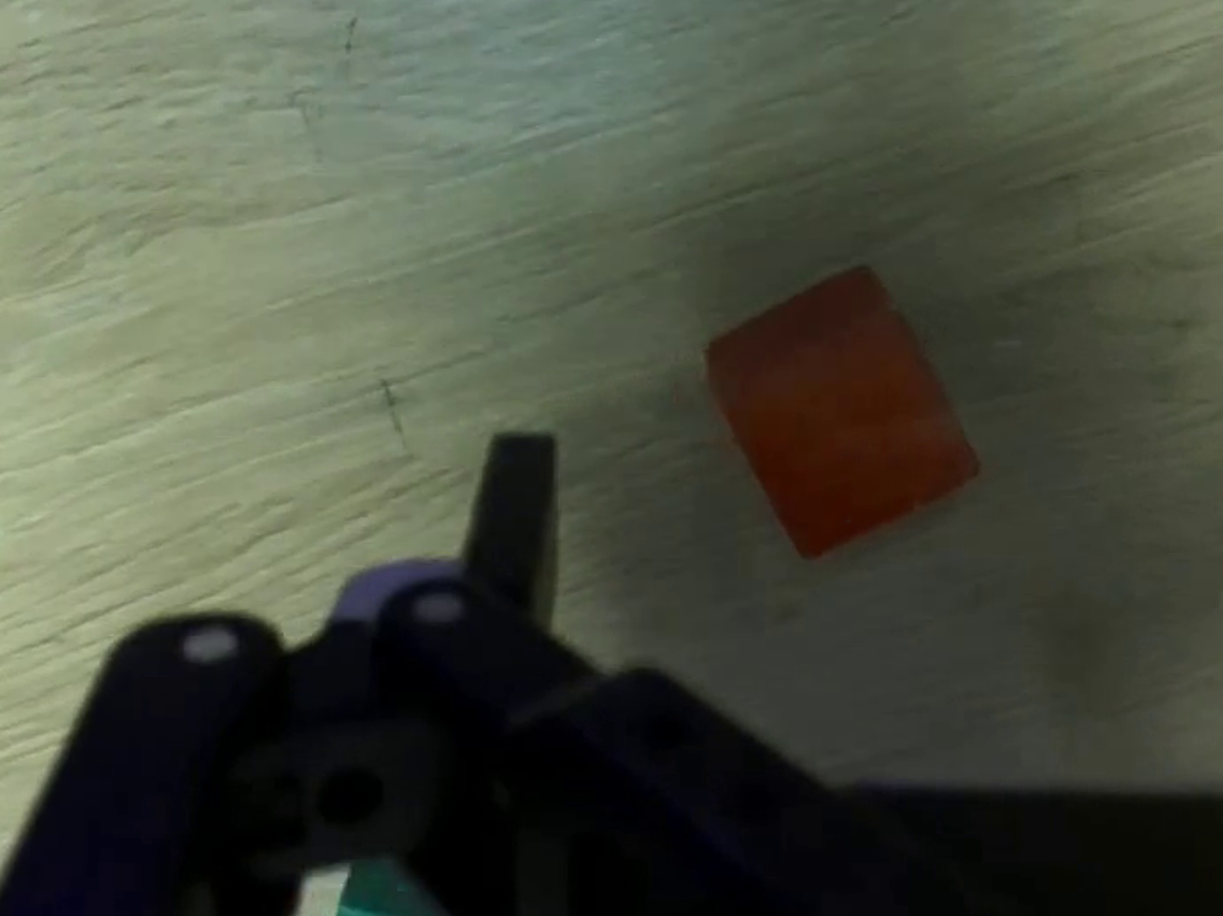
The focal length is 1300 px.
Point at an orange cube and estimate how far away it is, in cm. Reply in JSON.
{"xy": [825, 387], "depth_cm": 23.7}
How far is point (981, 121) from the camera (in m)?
0.270
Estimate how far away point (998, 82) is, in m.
0.268
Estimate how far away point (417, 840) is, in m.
0.118
